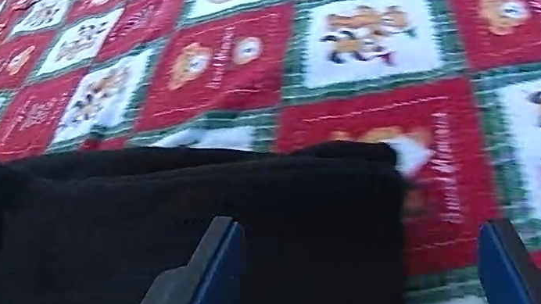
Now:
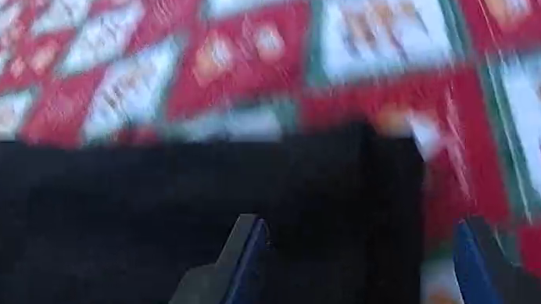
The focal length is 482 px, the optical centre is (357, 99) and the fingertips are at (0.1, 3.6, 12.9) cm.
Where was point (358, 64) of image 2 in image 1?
[341, 74]
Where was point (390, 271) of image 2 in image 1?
[372, 300]
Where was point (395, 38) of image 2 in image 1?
[382, 48]
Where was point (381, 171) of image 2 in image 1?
[363, 187]
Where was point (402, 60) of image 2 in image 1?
[388, 71]
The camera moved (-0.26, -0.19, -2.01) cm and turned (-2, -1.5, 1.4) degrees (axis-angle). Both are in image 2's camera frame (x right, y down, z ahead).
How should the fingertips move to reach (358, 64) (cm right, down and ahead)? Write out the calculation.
Same point in image 1: (341, 74)
Lens distortion: small
With the camera's turn undone = (341, 74) rotated by (2, 1.5, -1.4) degrees = (353, 57)
Shift in y = 57 - 64 = -7 px, too small to triangulate
Depth by eye ≈ 27.0 cm
Right of the camera = (x - centre x) · depth / focal length = (358 - 357) · 27.0 / 482 = 0.1 cm
Down from the camera = (y - centre y) · depth / focal length = (64 - 99) · 27.0 / 482 = -2.0 cm
From the fingertips = (right, down, depth) - fingertips = (0.1, -2.0, 27.0) - (0.1, 3.6, 12.9) = (0.0, -5.6, 14.1) cm
Between the fingers? no
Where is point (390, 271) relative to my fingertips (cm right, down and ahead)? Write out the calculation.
Same point in image 1: (372, 300)
Lens distortion: too large to triangulate
Depth by eye ≈ 17.2 cm
Right of the camera ≈ 1.2 cm
Down from the camera ≈ 6.4 cm
From the fingertips = (right, down, depth) - fingertips = (1.2, 6.4, 17.2) - (0.1, 3.6, 12.9) = (1.1, 2.8, 4.3) cm
Between the fingers? no
